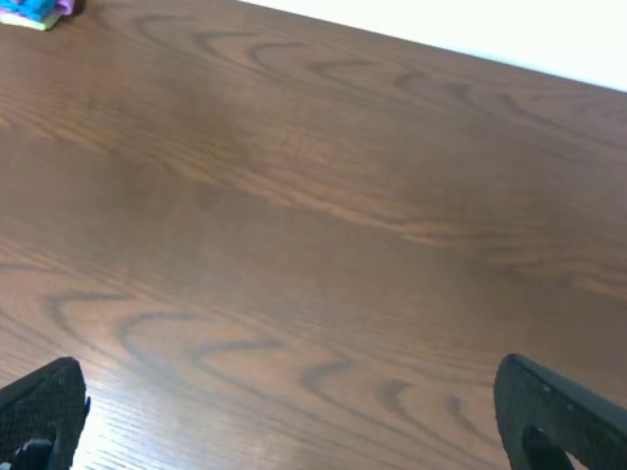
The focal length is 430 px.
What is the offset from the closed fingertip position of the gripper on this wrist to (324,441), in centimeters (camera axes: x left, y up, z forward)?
(-1.9, -20.1, 38.8)

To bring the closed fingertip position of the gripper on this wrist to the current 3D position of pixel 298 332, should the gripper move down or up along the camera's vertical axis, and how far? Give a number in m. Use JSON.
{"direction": "down", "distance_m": 0.086}

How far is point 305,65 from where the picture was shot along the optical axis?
675mm

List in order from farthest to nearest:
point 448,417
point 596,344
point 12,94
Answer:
point 12,94 → point 596,344 → point 448,417

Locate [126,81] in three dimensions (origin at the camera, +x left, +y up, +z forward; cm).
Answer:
(29.4, 24.0, 64.0)

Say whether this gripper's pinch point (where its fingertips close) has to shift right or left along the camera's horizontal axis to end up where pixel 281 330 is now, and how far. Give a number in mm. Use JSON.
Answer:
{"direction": "left", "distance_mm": 33}

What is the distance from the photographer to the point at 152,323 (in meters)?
0.513

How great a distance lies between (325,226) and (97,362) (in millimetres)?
333

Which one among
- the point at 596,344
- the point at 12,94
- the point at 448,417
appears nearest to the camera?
the point at 448,417

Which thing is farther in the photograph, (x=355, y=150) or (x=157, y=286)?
(x=355, y=150)

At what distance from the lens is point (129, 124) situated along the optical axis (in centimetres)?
61.2

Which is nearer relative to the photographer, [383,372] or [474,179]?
[383,372]

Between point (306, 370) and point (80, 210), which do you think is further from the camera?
point (80, 210)

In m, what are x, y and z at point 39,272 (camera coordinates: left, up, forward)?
(0.355, -0.048, 0.523)

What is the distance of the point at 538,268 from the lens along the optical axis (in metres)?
0.580

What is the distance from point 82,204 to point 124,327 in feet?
0.609

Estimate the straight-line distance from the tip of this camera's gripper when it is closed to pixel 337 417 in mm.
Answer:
437

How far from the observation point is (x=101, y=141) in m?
0.598

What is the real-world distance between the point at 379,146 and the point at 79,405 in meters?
0.584

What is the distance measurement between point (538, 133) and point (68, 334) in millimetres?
715

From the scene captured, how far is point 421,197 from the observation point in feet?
1.985

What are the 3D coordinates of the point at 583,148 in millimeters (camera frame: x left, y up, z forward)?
(-400, 130, 656)

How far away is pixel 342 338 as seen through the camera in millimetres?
526

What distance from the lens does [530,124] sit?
0.665 metres

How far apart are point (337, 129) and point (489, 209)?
0.796 feet

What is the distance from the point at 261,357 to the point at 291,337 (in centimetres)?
4.3

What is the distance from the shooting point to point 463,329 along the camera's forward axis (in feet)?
1.779
